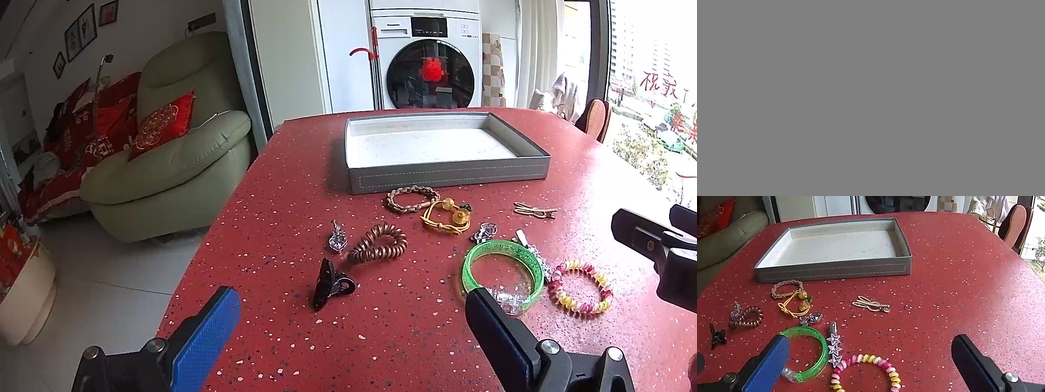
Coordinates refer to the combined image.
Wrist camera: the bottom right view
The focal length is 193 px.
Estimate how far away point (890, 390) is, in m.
0.175
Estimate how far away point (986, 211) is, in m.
0.834
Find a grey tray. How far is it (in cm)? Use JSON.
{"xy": [837, 268], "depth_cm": 32.4}
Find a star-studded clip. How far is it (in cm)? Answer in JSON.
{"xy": [835, 348], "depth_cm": 21.3}
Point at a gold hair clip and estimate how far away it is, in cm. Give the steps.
Location: (872, 304)
Opposite edges: (856, 300), (889, 311)
Span in the image = √((889 - 856)² + (311 - 300)²) = 35 px
True span ≈ 5.3 cm
Depth = focal length · true span / span in the image = 193 · 5.3 / 35 = 29.2 cm
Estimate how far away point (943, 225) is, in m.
0.529
